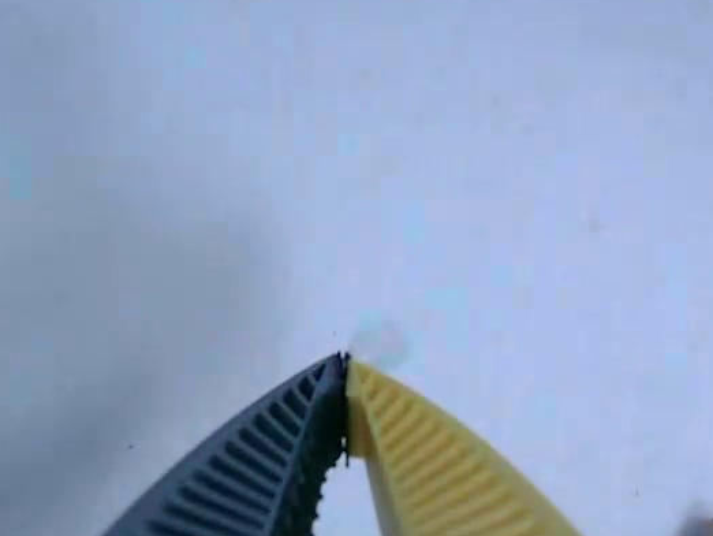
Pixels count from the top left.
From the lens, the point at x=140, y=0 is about 214mm away.
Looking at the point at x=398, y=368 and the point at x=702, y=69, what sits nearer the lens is the point at x=398, y=368.
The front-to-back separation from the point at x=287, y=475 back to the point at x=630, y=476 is 91mm.
